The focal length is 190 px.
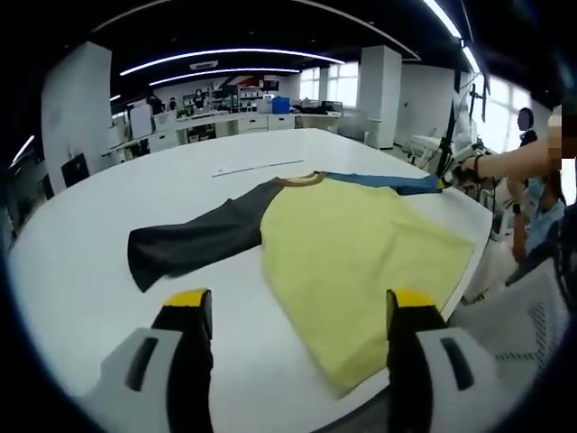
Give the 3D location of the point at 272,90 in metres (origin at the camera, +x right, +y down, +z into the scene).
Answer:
(-0.731, -3.704, 4.906)

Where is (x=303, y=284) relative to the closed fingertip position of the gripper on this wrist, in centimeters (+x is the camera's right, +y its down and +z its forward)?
(1.1, 3.8, 10.0)

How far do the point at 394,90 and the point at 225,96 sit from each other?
4738 mm

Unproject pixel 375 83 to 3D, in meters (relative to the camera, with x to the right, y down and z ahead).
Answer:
(1.760, -2.885, 3.269)

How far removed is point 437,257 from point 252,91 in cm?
608.8

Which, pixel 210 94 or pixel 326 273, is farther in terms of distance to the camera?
pixel 210 94

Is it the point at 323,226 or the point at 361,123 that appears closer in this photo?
the point at 323,226

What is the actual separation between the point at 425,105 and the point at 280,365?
17.071 ft

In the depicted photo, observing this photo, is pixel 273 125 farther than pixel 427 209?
Yes

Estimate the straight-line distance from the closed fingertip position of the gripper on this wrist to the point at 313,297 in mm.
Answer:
100

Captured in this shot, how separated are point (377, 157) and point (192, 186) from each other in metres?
0.670

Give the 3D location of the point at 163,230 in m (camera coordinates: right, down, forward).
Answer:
(-0.221, 0.030, 0.259)

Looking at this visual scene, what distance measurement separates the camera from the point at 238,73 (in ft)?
15.973

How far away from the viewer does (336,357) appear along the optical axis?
144mm

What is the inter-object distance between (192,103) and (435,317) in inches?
253.34

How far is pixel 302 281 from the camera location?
227 mm

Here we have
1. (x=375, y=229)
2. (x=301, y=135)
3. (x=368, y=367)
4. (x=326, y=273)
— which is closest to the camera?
(x=368, y=367)

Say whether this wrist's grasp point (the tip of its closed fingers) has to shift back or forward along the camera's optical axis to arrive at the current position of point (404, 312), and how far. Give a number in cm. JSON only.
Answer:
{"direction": "back", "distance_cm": 4.8}

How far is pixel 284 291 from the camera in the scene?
0.216 meters

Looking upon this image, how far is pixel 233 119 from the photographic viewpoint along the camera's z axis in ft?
6.925

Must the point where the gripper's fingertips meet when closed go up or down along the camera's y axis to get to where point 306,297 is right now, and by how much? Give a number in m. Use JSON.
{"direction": "down", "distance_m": 0.049}

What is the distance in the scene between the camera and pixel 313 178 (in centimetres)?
48.7

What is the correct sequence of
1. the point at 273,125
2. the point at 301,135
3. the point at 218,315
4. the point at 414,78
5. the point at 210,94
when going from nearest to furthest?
the point at 218,315 < the point at 301,135 < the point at 273,125 < the point at 414,78 < the point at 210,94

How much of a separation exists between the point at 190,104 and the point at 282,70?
329.1 centimetres

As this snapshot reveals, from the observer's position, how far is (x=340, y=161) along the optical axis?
0.624 m

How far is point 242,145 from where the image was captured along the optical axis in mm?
789

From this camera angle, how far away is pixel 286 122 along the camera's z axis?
7.861ft
